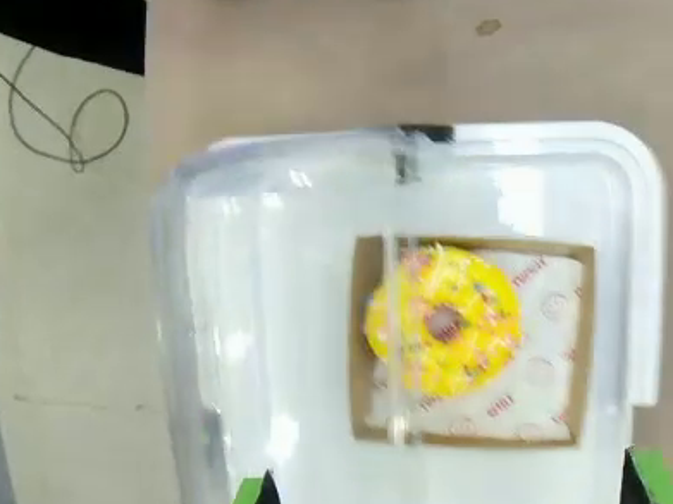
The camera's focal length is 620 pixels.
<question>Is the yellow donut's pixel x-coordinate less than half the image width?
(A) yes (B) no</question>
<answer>(B) no</answer>
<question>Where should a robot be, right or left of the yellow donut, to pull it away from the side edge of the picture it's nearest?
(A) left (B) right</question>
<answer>(A) left</answer>
